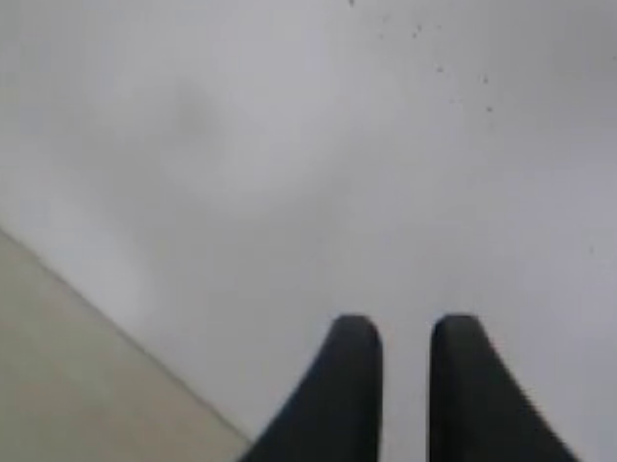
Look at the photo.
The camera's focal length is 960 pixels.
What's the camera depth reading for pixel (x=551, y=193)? 40 centimeters.
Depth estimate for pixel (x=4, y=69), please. 62 centimeters.
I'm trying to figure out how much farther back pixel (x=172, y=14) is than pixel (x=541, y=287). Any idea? 10 centimeters.
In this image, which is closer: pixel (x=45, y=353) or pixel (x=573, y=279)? Pixel (x=573, y=279).
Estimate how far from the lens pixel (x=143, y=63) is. 54 centimeters.
